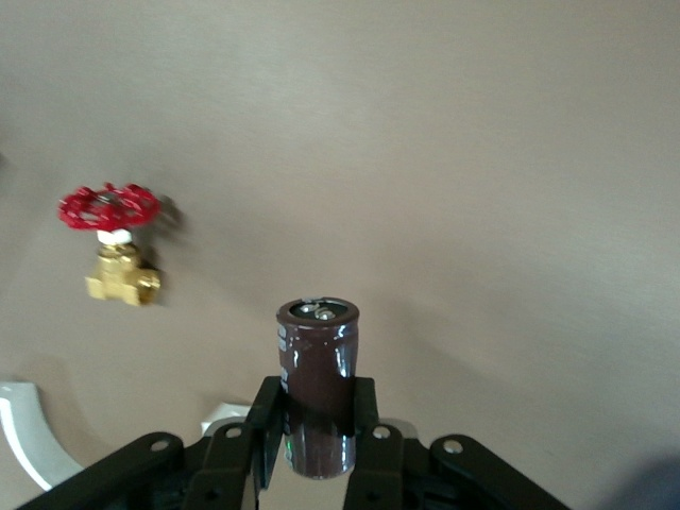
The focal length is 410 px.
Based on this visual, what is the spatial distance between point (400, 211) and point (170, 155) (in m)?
0.146

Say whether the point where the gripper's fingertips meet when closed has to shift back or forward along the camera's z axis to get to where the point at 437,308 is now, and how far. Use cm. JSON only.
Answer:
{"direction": "forward", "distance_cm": 8.6}

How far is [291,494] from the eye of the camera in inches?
11.49

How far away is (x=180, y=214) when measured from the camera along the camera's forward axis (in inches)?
10.30

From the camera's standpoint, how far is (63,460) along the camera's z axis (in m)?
0.309

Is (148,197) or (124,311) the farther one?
(124,311)

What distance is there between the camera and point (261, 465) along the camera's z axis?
125mm

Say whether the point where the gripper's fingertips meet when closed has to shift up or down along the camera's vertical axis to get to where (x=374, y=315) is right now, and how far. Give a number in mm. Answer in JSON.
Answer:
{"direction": "up", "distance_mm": 28}

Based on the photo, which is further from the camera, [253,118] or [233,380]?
[233,380]

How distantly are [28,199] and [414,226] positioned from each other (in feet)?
0.847

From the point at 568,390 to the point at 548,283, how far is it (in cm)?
6.9

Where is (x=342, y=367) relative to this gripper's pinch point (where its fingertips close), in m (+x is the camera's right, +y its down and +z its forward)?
(0.010, -0.025, -0.021)

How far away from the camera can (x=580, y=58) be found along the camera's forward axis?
0.699 feet

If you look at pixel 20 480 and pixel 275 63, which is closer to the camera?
pixel 275 63

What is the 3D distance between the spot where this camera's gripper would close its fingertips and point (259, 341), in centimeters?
11.6

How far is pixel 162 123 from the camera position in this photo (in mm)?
252

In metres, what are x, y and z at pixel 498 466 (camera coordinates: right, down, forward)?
(0.038, 0.051, 0.101)

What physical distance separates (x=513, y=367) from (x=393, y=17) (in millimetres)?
213

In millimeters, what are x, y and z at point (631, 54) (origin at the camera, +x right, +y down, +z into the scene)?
(148, -105, 209)

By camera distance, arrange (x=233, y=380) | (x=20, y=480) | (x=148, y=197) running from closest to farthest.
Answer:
(x=148, y=197), (x=233, y=380), (x=20, y=480)

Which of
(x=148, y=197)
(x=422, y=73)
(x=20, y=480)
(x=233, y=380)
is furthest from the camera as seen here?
(x=20, y=480)

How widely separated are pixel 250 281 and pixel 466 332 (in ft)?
0.455

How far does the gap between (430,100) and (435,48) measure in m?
0.027

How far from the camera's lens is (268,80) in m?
0.238

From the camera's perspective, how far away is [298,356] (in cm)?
14.1

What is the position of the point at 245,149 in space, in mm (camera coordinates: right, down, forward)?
(-59, -66, 248)

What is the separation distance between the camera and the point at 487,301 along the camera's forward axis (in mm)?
245
